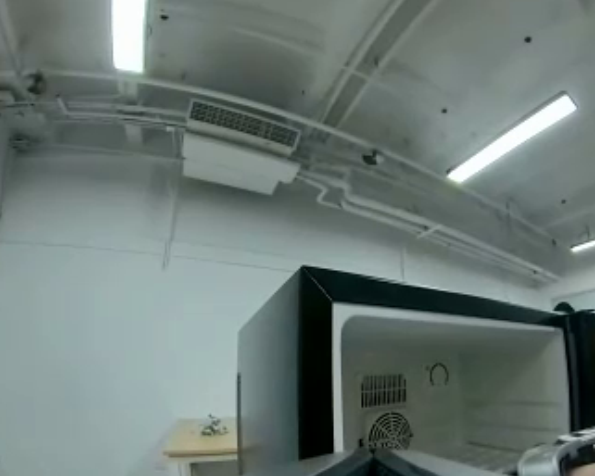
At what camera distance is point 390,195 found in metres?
3.11

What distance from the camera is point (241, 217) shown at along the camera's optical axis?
2744 mm

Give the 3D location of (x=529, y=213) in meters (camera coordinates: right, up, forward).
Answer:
(3.636, 0.615, 3.644)

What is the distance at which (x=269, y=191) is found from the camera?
272.3cm

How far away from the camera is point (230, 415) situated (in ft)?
6.54

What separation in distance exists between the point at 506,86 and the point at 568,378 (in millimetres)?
2833

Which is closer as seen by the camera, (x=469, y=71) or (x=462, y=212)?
(x=469, y=71)

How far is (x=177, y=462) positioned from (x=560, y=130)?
166.86 inches

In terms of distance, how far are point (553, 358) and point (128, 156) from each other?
10.298ft

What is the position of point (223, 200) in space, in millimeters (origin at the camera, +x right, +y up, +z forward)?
(-695, 357, 2751)

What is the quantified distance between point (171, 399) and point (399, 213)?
2620 millimetres

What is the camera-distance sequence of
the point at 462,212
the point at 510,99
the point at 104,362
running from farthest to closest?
the point at 462,212 → the point at 510,99 → the point at 104,362

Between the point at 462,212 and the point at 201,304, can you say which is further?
the point at 462,212

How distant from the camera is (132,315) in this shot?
6.939ft

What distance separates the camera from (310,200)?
10.010ft

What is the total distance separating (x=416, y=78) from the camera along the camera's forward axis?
2265 mm

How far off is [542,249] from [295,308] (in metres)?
5.90

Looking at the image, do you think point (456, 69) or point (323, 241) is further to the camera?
point (323, 241)

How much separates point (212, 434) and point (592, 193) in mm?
5406

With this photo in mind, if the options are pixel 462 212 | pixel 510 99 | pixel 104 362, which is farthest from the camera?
pixel 462 212

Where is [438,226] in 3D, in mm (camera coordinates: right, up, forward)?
(1489, 177, 2806)

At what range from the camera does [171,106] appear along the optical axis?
2.43 metres

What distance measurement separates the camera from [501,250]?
121.24 inches
